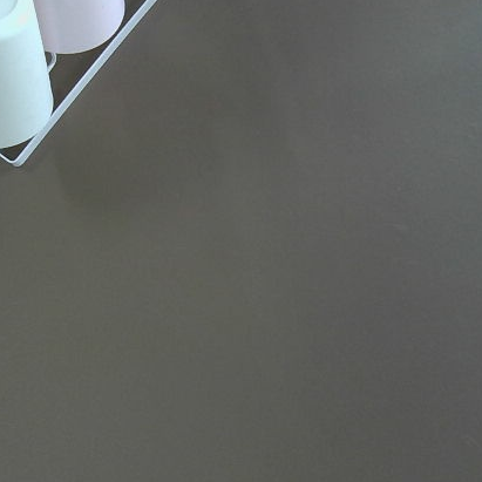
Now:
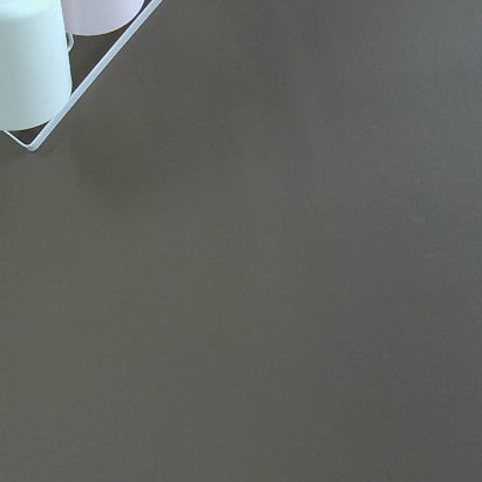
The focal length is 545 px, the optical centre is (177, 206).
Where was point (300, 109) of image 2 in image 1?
[281, 120]
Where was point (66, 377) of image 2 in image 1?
[54, 390]
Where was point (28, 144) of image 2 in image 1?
[13, 160]
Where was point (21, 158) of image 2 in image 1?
[7, 174]
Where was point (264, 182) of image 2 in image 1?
[247, 193]
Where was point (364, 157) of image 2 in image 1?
[345, 166]
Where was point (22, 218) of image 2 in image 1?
[8, 234]
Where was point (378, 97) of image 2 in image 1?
[358, 107]
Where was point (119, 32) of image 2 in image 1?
[99, 49]
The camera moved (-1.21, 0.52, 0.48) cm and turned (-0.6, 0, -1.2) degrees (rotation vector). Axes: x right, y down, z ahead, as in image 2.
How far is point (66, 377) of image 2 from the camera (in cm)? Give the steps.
Same point in image 1: (54, 390)
Lens distortion: small
Without the rotation = (54, 390) rotated by (0.6, 0, 1.2) degrees = (51, 381)
Parallax in x = 51 - 66 = -15 px
Pixels from centre = 51 - 177 = -126 px
Depth = (focal length * move right - pixels from centre * move ahead) / parallax = (545 * (-1.21) - (-126) * 0.48) / (-15) = (-659.45 - (-60.48)) / (-15) = -598.97 / (-15) = 39.9 cm
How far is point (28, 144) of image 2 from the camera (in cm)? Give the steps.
Same point in image 1: (13, 160)
Lens distortion: small
Without the rotation = (13, 160) rotated by (0.6, 0, 1.2) degrees = (14, 151)
Parallax in x = 14 - 28 = -14 px
Pixels from centre = 14 - 177 = -163 px
Depth = (focal length * move right - pixels from centre * move ahead) / parallax = (545 * (-1.21) - (-163) * 0.48) / (-14) = (-659.45 - (-78.24)) / (-14) = -581.21 / (-14) = 41.5 cm
